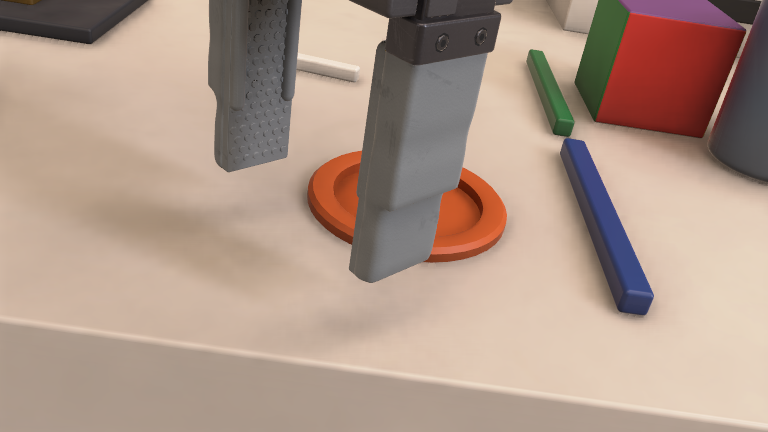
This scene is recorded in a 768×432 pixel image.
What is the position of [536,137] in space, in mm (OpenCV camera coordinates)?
(88, -45, 411)

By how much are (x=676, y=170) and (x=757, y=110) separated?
0.169 ft

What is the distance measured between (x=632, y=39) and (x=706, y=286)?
0.575 ft

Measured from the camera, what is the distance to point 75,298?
0.783ft

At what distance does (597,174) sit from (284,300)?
0.18 m

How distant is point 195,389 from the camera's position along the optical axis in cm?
23.7

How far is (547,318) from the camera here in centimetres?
26.7

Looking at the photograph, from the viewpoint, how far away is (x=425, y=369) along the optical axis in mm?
234

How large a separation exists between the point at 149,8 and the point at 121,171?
0.24 m

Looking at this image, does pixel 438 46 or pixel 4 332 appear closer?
pixel 438 46

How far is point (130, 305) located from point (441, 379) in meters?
0.11

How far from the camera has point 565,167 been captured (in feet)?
1.24

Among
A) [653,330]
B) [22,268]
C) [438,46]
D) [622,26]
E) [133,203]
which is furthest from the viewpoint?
[622,26]

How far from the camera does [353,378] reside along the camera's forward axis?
9.11 inches

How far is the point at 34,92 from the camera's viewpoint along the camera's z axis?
0.37 metres

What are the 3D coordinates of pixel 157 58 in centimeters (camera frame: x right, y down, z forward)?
(-13.6, -9.5, 43.1)

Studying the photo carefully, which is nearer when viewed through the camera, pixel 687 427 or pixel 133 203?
pixel 687 427

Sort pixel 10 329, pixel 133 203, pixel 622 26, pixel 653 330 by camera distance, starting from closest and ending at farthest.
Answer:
1. pixel 10 329
2. pixel 653 330
3. pixel 133 203
4. pixel 622 26

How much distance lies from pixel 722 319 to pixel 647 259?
0.138 ft

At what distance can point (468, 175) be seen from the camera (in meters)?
0.34

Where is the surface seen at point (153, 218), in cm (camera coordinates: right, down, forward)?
(-9.2, 0.1, 28.6)

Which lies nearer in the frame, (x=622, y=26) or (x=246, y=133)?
(x=246, y=133)

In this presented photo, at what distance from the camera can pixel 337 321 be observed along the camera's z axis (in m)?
0.25
